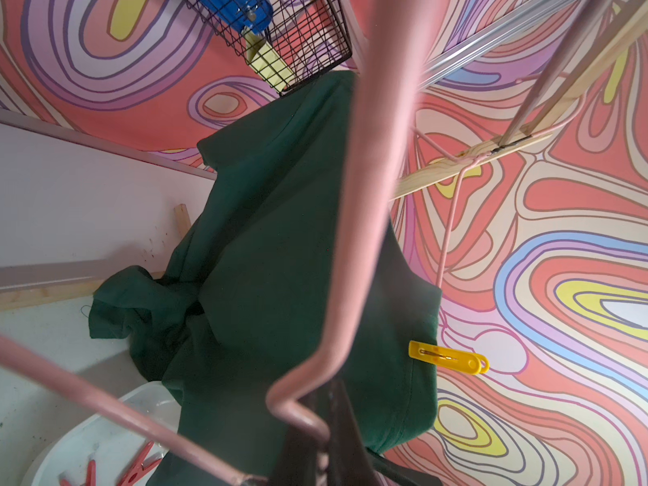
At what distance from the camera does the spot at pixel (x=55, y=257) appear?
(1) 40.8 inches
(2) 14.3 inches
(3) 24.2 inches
2

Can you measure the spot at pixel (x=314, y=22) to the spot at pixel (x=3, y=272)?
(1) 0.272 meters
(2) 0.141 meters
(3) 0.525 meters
3

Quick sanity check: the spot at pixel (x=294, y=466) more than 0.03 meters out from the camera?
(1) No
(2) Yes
2

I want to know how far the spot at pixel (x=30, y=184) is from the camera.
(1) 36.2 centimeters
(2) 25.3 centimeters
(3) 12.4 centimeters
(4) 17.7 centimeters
1

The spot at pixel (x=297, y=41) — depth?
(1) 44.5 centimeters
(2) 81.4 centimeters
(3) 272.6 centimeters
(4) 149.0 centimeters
1

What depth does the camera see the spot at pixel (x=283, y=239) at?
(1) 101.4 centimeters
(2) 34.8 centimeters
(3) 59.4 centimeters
2

